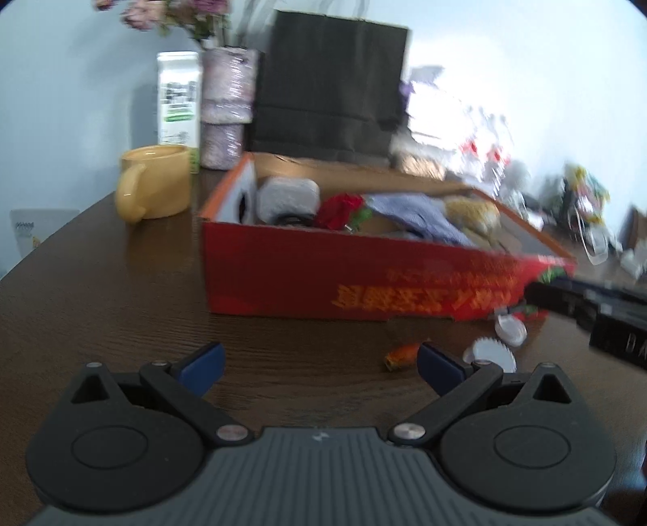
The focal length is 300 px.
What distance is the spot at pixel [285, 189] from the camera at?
12.1 in.
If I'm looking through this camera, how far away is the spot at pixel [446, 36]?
18.9 in.
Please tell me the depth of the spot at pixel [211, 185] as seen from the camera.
17.8 in.
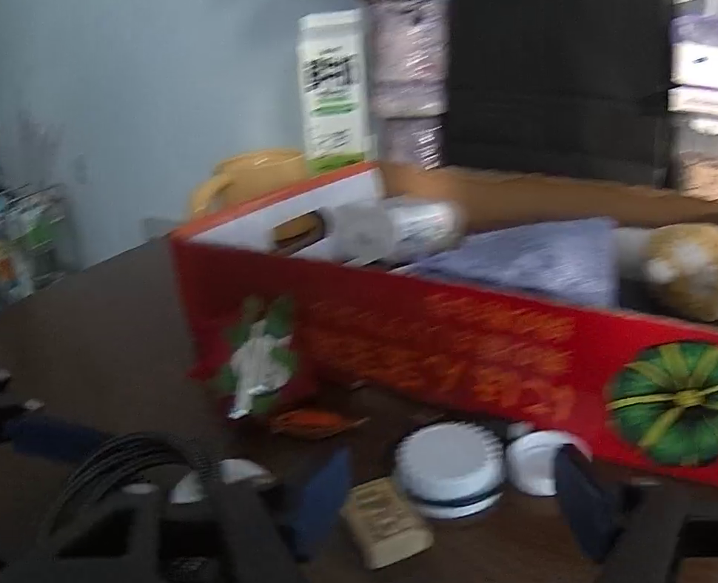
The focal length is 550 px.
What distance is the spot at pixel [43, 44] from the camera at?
61.0 in.
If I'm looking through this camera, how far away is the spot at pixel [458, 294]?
8.4 in.
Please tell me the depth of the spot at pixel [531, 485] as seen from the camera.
7.7 in.
